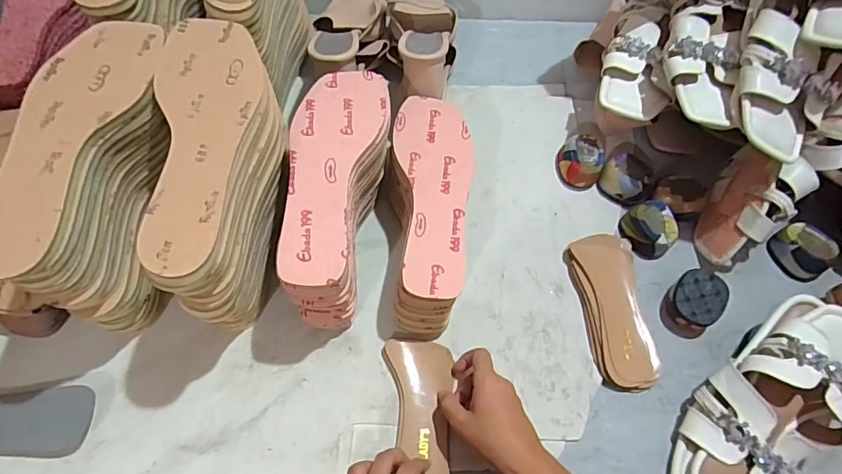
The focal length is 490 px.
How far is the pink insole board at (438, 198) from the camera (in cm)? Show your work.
Opposite edges: (433, 99), (433, 298)
Physical size ≈ 20.6 cm
Apparent size = 298 − 99 = 199 px
Depth = focal length × physical size ÷ apparent size = 490 × 20.6 ÷ 199 = 50.7 cm
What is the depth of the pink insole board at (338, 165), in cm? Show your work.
Opposite edges: (346, 71), (320, 286)
Physical size ≈ 20.0 cm
Apparent size = √((346 − 320)² + (286 − 71)²) = 217 px
Depth = focal length × physical size ÷ apparent size = 490 × 20.0 ÷ 217 = 45.2 cm
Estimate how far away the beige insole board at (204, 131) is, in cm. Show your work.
Opposite edges: (231, 23), (148, 273)
Physical size ≈ 20.6 cm
Apparent size = √((231 − 148)² + (273 − 23)²) = 263 px
Depth = focal length × physical size ÷ apparent size = 490 × 20.6 ÷ 263 = 38.4 cm
